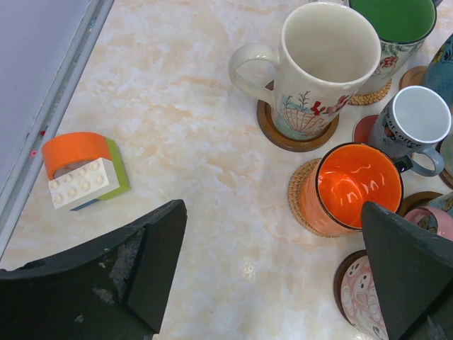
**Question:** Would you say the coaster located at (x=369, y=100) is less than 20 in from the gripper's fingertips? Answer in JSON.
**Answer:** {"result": true}

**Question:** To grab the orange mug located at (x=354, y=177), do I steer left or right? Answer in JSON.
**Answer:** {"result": "right"}

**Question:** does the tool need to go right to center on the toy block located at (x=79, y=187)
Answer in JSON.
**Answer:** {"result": false}

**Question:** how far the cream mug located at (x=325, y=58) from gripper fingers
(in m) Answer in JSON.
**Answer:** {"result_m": 0.241}

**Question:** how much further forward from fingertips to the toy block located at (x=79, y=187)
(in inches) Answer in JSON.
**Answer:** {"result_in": 4.2}

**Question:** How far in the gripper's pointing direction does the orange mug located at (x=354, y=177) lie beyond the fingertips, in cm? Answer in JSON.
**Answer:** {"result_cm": 14.5}

